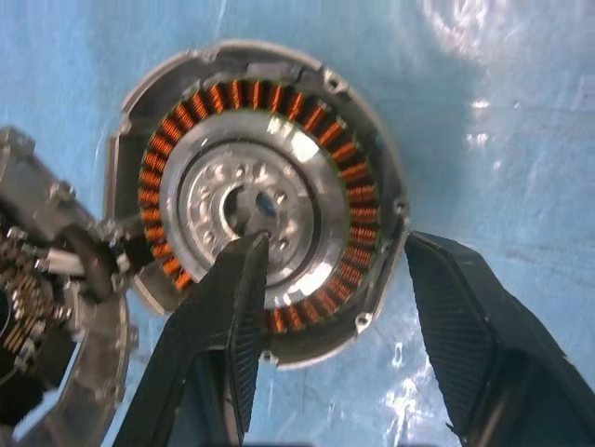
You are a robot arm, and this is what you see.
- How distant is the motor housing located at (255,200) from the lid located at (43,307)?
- 6.8 centimeters
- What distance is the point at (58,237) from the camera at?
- 11.1 centimeters
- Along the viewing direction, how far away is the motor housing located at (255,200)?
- 11.7 centimeters
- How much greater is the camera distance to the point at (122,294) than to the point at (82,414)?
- 2.1 centimeters
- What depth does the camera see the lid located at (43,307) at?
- 10.4 centimeters
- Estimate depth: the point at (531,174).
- 11.4 centimeters
